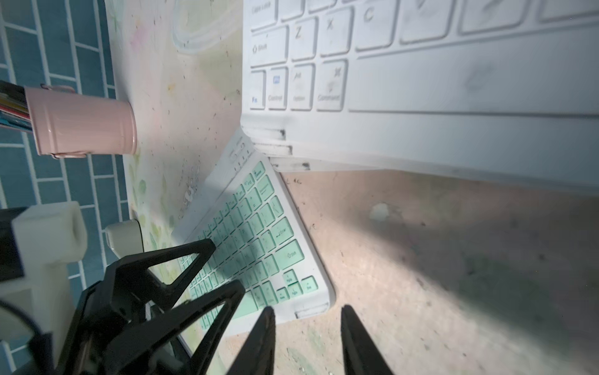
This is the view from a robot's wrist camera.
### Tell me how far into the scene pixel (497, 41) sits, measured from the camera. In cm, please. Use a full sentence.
Measured from the camera, pixel (497, 41) is 6.4 centimeters away.

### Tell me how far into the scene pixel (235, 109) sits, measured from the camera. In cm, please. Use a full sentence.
Measured from the camera, pixel (235, 109) is 18.4 centimeters away.

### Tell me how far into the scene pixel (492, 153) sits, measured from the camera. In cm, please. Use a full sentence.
Measured from the camera, pixel (492, 153) is 6.8 centimeters away.

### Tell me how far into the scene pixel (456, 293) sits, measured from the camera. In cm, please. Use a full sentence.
Measured from the camera, pixel (456, 293) is 9.9 centimeters away.

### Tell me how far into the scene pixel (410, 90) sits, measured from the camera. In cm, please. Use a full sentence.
Measured from the camera, pixel (410, 90) is 8.0 centimeters away.

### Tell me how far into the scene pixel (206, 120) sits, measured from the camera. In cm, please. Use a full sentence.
Measured from the camera, pixel (206, 120) is 21.6 centimeters away.

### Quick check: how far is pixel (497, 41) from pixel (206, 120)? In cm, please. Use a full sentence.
The distance of pixel (497, 41) from pixel (206, 120) is about 22.0 centimeters.

